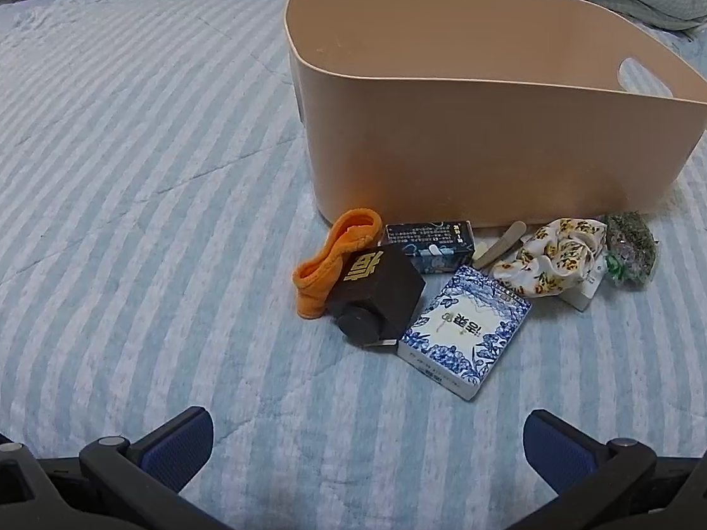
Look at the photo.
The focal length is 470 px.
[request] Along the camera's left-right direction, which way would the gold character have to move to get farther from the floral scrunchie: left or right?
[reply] left
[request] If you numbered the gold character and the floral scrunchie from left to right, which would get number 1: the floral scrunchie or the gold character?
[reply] the gold character
